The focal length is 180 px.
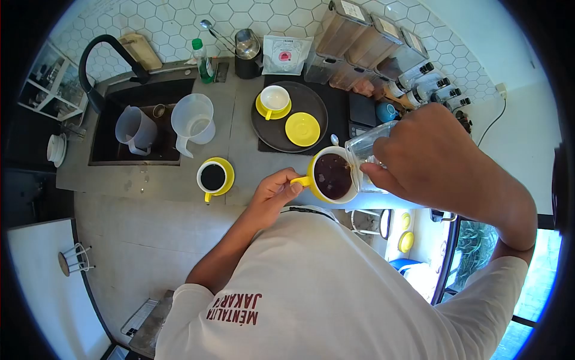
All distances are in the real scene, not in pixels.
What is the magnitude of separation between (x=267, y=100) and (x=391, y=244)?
1.132m

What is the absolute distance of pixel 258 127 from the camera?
595mm

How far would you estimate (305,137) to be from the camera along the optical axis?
61.5 centimetres

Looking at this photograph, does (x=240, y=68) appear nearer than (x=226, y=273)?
No

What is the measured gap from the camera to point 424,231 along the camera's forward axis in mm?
979

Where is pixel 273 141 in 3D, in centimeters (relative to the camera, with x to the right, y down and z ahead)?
(-4.3, -16.2, 60.8)

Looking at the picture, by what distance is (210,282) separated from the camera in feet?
1.027

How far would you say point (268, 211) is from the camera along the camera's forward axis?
0.972 feet

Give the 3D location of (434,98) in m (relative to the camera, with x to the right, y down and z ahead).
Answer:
(0.686, -0.417, 0.561)

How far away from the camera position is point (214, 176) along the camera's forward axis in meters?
0.531

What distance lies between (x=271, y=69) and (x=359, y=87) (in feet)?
1.225

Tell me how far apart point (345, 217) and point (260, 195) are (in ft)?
4.623

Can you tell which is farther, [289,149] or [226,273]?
[289,149]

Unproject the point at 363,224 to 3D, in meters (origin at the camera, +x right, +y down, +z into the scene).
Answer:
(0.712, 0.318, 1.551)

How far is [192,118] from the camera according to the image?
0.518m

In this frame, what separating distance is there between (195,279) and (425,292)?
51.16 inches

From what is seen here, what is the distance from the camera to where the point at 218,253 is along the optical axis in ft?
1.062

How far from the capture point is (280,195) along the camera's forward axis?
0.950 feet

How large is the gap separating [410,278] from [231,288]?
1073mm

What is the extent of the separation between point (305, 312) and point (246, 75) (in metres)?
0.710
